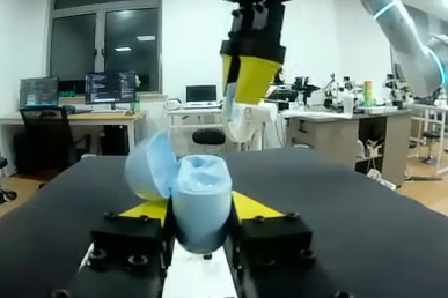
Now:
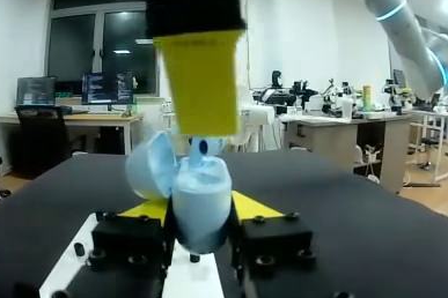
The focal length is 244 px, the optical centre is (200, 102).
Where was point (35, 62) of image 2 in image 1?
[37, 63]
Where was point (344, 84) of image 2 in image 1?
[345, 79]
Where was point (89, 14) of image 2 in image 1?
[90, 13]
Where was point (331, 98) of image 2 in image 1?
[333, 93]
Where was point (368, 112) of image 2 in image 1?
[369, 107]
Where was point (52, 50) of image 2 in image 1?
[54, 50]
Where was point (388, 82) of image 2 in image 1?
[389, 77]
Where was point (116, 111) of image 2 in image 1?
[119, 110]
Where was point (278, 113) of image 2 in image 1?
[280, 109]
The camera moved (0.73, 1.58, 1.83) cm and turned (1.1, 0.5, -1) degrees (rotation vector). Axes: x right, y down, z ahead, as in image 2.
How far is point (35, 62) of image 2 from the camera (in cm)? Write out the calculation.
In image 1: (37, 63)
Lens distortion: too large to triangulate
Depth by eye ≈ 257.9 cm
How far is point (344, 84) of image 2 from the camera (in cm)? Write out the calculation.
In image 1: (345, 79)
Lens distortion: too large to triangulate
Depth by eye ≈ 217.2 cm
